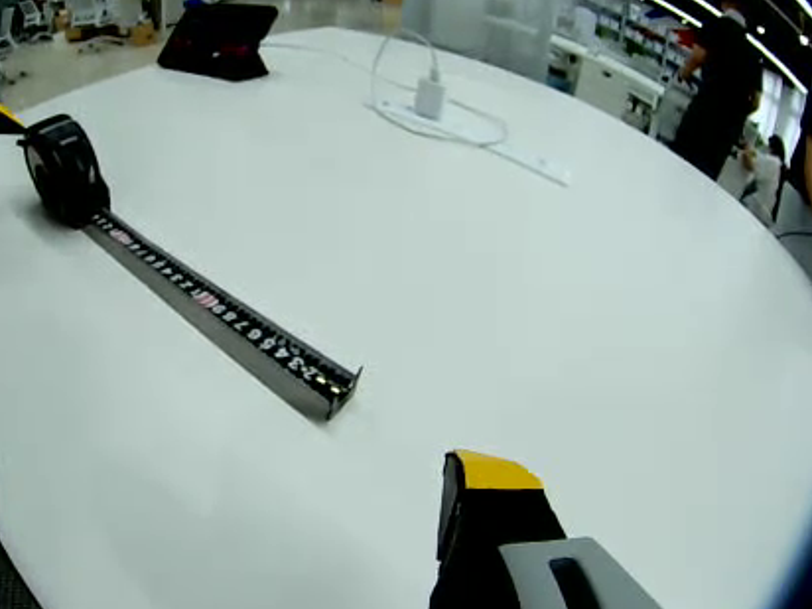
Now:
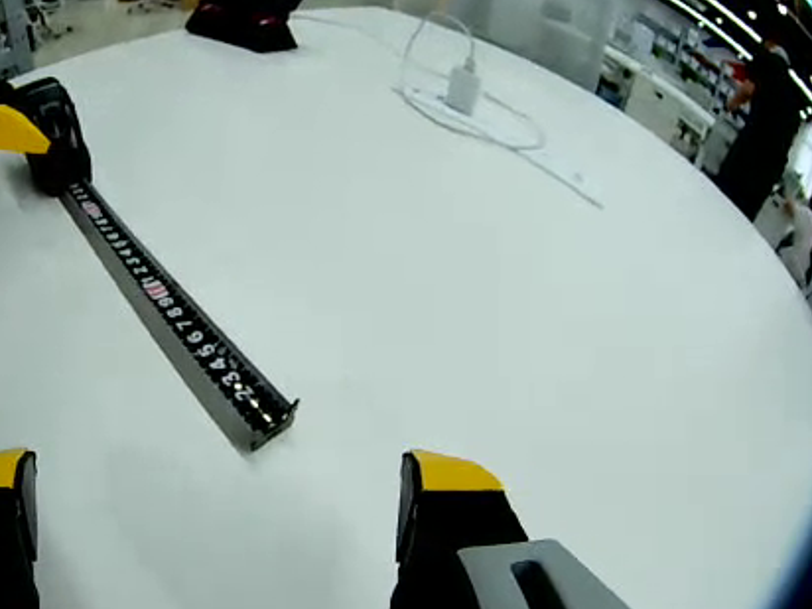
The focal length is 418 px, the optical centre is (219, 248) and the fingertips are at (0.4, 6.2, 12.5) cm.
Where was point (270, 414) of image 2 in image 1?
[337, 386]
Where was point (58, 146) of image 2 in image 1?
[81, 180]
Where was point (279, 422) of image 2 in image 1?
[346, 391]
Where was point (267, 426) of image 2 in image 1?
[338, 395]
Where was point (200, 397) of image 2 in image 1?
[267, 382]
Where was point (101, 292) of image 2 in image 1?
[148, 309]
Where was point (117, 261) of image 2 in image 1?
[160, 279]
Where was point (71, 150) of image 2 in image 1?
[89, 185]
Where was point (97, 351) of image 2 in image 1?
[158, 361]
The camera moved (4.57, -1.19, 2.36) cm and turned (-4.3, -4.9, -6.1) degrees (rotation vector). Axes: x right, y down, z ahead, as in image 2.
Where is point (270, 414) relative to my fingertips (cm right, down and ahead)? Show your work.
Same point in image 1: (337, 386)
Lens distortion: small
Corrected for the turn = (337, 386) rotated by (4.3, 4.9, 6.1) degrees = (359, 369)
Disparity in x = 359 - 270 = 89 px
Pixels from centre = 359 - 219 = 140 px
Depth = (focal length × move right - pixels from centre × move ahead) / disparity = (418 × 4.57 - 140 × 2.36) / 89 = (1910.26 - 330.4) / 89 = 1579.86 / 89 = 17.8 cm
Right of the camera ≈ 2.4 cm
Down from the camera ≈ 7.5 cm
Offset = (right, down, depth) - fingertips = (2.4, 7.5, 17.8) - (0.4, 6.2, 12.5) = (2.0, 1.3, 5.3) cm
Is that point where the fingertips would close? no
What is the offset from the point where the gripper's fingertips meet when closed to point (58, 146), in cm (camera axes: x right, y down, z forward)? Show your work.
Same point in image 1: (81, 180)
Lens distortion: too large to triangulate
Estimated depth ≈ 30.0 cm
Right of the camera ≈ -12.5 cm
Down from the camera ≈ -7.9 cm
Offset = (right, down, depth) - fingertips = (-12.5, -7.9, 30.0) - (0.4, 6.2, 12.5) = (-12.9, -14.1, 17.5) cm
Is that point where the fingertips would close? no
